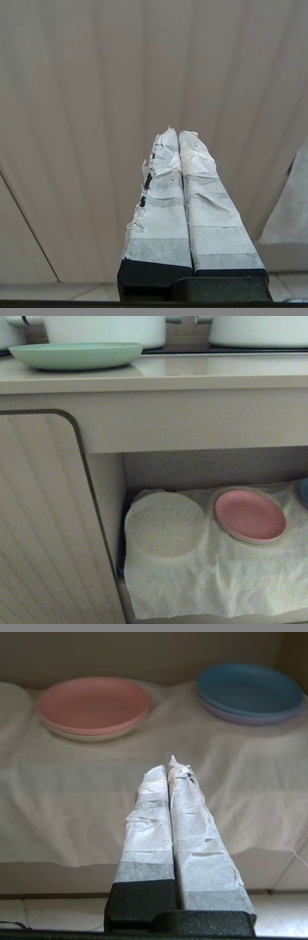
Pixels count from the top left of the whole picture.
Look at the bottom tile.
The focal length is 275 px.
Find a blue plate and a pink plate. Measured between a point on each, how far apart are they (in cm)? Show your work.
Blue plate: at (249, 690), depth ≈ 53.2 cm
Pink plate: at (94, 705), depth ≈ 50.3 cm
Offset in the image plane ≈ 30.0 cm
Depth offset = 53.2 − 50.3 = 2.9 cm
Distance = √(offset in the image plane² + depth offset²) = √(30.0² + 2.9²) = 30.1 cm
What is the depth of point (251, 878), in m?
0.66
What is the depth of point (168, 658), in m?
0.62
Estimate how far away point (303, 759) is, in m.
0.44
